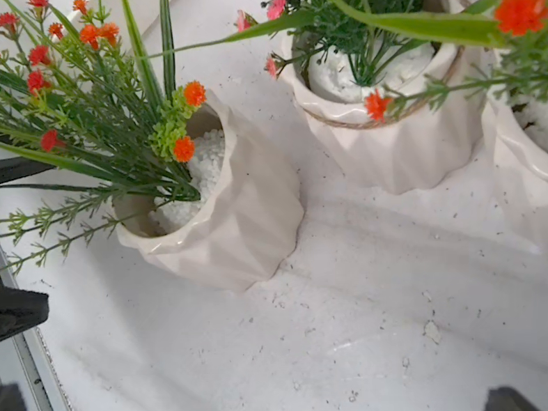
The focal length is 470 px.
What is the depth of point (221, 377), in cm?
26.1
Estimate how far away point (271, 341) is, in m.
0.26
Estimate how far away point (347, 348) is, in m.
0.24
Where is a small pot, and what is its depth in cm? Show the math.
Pixel: (230, 248)
Endpoints: (166, 269), (274, 146)
Apparent span = sqrt((274 - 166)**2 + (269 - 146)**2) = 164 px
Real span ~ 8.1 cm
Distance = focal length * real span / apparent span = 470 * 8.1 / 164 = 23.2 cm
